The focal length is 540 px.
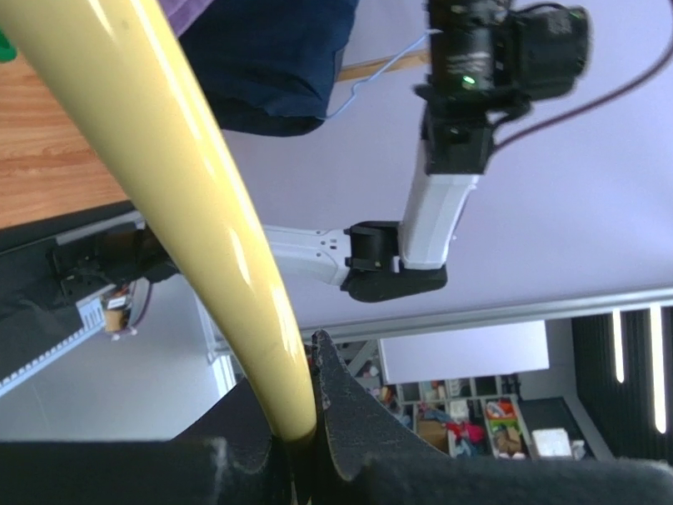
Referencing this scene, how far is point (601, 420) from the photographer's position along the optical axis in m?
4.979

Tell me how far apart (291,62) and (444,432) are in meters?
5.593

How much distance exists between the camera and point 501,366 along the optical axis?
4028mm

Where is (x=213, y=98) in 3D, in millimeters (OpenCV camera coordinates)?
(-155, -193, 677)

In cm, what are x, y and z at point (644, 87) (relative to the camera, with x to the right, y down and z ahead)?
(46.2, -24.8, 84.6)

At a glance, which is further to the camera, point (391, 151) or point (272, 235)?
point (391, 151)

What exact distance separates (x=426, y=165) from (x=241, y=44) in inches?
12.77

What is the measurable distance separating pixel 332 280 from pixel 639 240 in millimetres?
537

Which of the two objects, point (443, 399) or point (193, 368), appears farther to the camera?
point (443, 399)

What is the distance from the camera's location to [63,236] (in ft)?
2.097

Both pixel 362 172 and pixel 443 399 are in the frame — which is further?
pixel 443 399

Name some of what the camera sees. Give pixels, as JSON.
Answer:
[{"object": "yellow bar", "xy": [176, 167]}]

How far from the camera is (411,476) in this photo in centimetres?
3.3

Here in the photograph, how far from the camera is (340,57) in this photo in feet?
2.390

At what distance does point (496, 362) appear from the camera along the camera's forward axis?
4027 millimetres

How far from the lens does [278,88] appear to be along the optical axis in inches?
25.68

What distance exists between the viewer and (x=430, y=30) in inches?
17.54

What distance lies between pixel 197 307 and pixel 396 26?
0.585 meters
